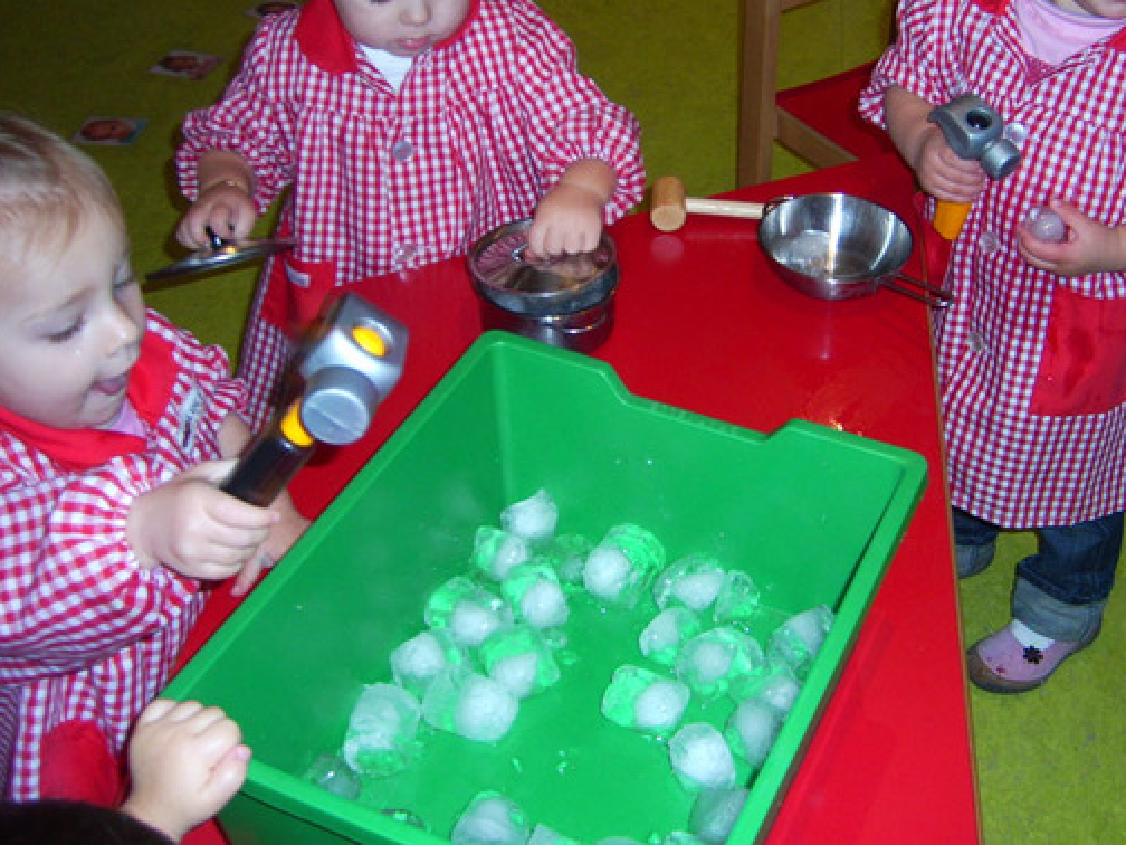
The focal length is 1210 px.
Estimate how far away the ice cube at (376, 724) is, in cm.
87.3
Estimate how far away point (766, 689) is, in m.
0.898
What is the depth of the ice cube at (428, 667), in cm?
92.3
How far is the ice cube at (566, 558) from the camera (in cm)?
101.9
